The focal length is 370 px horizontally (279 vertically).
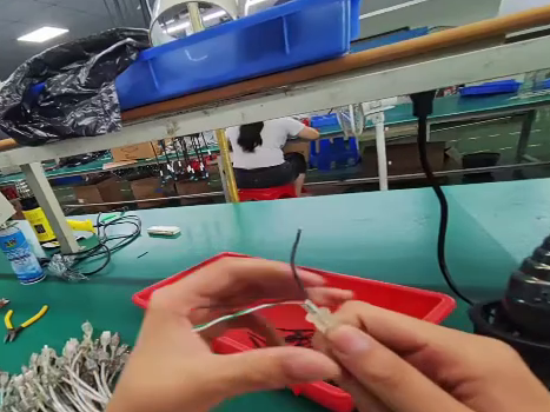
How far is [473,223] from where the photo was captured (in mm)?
1081

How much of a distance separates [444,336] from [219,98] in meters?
0.355

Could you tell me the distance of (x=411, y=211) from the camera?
1303 millimetres

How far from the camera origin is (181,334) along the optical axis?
158 mm

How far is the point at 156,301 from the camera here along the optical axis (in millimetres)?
169

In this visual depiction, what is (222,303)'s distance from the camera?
0.196 meters

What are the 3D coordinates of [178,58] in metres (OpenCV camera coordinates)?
(-0.095, -0.194, 0.380)

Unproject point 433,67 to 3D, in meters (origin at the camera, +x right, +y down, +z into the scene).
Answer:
(0.118, -0.151, 0.403)

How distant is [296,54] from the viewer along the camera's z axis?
0.384m

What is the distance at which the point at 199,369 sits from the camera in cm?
14.0

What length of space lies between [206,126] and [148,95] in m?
0.078

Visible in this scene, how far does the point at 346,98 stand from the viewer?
0.423 meters

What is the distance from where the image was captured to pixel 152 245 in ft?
3.410

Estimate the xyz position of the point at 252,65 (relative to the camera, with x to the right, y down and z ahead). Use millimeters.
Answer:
(-25, -175, 388)
